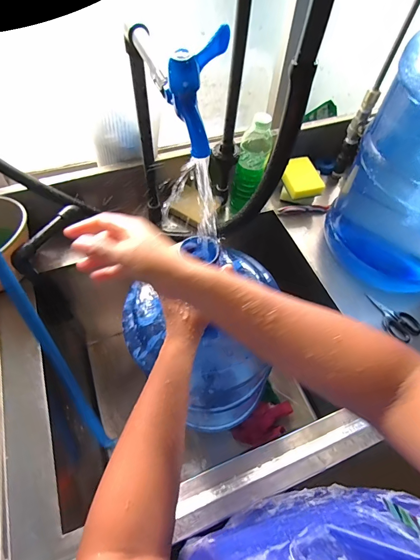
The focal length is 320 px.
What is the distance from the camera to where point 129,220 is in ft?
1.13

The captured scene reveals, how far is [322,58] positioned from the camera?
2.453 ft

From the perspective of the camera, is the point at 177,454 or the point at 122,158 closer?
the point at 177,454

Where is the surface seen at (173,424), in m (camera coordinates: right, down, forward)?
(-0.038, 0.151, 0.339)

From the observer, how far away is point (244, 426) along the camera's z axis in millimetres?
767

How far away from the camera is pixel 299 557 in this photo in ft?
0.63

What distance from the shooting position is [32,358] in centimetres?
52.7

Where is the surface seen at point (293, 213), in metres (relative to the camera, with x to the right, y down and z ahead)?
(0.187, -0.148, 0.724)

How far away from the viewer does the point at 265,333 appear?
302mm

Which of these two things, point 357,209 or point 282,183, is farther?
point 282,183

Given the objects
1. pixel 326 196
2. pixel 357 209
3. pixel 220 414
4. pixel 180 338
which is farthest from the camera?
pixel 326 196

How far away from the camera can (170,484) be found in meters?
0.32

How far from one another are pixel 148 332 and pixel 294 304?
236 mm

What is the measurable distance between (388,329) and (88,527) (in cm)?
53.5

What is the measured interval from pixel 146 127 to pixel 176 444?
45.0 centimetres

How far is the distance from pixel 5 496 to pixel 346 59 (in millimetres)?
1038

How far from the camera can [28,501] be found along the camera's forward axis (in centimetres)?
42.7

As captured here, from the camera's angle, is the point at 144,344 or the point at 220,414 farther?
the point at 220,414

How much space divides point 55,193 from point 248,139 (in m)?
0.37

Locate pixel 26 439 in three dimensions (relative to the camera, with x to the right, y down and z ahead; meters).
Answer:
(-0.263, 0.228, 0.466)

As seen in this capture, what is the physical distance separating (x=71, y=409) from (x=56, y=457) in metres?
0.12

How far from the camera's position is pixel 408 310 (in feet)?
1.97

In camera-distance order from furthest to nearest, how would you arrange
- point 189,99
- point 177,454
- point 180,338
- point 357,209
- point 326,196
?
1. point 326,196
2. point 357,209
3. point 180,338
4. point 177,454
5. point 189,99
